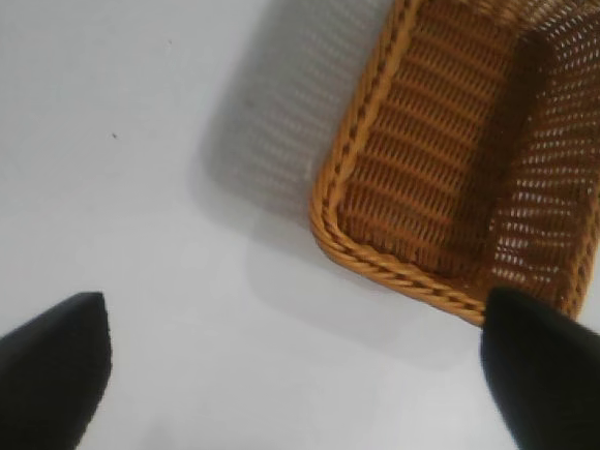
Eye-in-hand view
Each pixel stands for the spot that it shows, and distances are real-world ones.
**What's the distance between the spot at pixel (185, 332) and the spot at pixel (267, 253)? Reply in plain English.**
Roughly 3.1 inches in a straight line.

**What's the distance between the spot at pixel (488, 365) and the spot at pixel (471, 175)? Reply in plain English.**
Roughly 12.7 inches in a straight line.

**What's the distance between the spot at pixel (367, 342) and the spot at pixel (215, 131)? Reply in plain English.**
Roughly 7.6 inches in a straight line.

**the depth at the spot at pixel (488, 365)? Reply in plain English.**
Estimated at 4.8 inches.

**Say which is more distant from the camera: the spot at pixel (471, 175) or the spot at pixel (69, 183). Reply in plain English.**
The spot at pixel (471, 175), it's more distant.

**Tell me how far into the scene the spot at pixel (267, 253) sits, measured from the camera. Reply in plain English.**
Roughly 15.4 inches.

